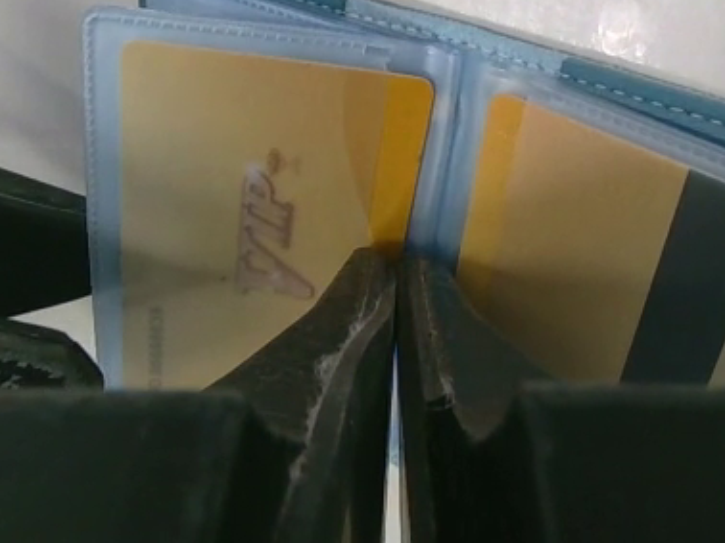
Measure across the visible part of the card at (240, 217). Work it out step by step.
Actual size ≈ 5.4 cm
Edge pixels: (122, 213), (407, 223)
Size in pixels = sqrt((407 - 122)^2 + (223 - 213)^2) = 285 px
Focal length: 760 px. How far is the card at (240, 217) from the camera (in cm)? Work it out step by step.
Distance = focal length * actual size / size in pixels = 760 * 5.4 / 285 = 14.4 cm
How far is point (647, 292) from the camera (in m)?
0.121
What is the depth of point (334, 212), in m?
0.144
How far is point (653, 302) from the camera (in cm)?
12.1
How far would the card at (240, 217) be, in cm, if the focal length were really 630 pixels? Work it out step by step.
Distance = focal length * actual size / size in pixels = 630 * 5.4 / 285 = 11.9 cm
